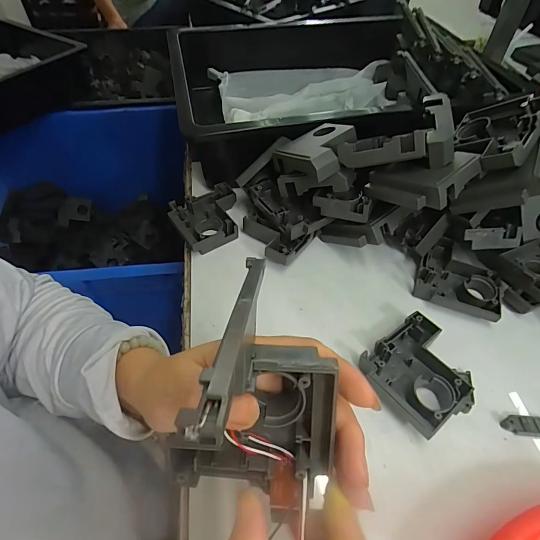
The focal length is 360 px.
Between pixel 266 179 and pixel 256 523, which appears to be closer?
pixel 256 523

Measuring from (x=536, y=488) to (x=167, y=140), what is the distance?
2.780 feet

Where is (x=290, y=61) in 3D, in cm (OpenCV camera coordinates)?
(3.7, -37.2, 63.6)

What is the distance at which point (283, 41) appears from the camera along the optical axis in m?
0.61

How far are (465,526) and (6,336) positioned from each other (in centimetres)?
35.8

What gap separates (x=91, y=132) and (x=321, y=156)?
73.0cm

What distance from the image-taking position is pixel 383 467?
267 mm

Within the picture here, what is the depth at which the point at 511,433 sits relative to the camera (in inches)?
11.08

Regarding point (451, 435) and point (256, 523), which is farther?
point (451, 435)

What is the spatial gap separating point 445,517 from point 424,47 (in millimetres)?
580

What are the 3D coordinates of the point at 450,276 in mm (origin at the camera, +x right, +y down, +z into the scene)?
(189, 7, 373)

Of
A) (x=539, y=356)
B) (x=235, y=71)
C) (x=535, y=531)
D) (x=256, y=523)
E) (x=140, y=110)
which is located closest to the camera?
(x=256, y=523)

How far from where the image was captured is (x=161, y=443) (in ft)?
1.41

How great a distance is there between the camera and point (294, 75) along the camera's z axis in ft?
2.15

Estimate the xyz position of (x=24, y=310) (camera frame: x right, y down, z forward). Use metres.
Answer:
(-0.201, 0.033, 0.292)

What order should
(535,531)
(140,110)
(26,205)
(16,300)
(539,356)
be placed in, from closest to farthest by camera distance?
(535,531), (16,300), (539,356), (140,110), (26,205)

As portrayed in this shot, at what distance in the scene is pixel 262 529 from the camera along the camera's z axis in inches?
5.91

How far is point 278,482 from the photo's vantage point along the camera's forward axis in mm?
177

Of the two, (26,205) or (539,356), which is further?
(26,205)

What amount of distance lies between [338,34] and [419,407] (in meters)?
0.63

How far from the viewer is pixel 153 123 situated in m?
0.80

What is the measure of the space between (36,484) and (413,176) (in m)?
0.36

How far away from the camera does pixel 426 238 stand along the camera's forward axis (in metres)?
0.36
